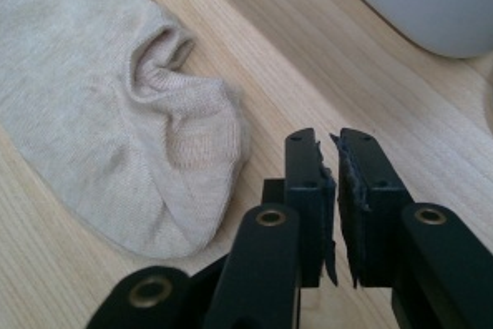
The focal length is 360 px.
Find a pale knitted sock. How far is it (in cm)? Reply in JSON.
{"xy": [125, 128], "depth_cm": 15.5}
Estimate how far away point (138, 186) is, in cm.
14.9
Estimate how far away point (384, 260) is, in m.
0.067
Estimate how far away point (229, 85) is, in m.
0.159
